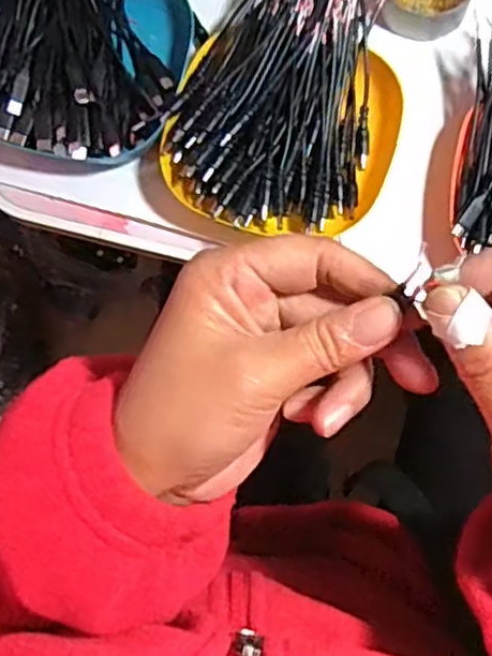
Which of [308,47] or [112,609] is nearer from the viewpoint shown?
[112,609]

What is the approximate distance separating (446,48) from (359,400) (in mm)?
310

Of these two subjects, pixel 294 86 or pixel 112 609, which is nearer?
pixel 112 609

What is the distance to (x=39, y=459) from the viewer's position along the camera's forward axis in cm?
26.4

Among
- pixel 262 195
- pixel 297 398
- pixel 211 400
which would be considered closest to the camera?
pixel 211 400

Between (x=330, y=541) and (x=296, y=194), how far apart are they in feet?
0.69

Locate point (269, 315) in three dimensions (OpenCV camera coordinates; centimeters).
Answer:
(0.9, -0.5, 27.6)

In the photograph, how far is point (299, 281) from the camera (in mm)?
265

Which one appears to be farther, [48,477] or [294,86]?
[294,86]

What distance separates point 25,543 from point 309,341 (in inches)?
4.61

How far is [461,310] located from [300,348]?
0.188 ft

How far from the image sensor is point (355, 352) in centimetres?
25.5

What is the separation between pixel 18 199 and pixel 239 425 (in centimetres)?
29.8

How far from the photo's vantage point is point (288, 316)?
0.910 feet

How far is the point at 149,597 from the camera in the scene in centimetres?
27.7

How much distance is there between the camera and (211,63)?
0.45 metres

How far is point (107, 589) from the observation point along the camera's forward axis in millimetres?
267

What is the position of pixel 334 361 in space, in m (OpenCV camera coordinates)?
(0.032, 0.012, 0.255)

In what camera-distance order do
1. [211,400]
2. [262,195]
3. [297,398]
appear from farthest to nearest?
[262,195], [297,398], [211,400]

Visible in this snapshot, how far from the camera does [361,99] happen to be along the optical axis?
0.45 m

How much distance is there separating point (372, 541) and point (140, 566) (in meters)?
0.20

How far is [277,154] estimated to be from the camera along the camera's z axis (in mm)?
432

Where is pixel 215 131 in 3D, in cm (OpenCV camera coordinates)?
(-1.8, -11.8, 42.8)
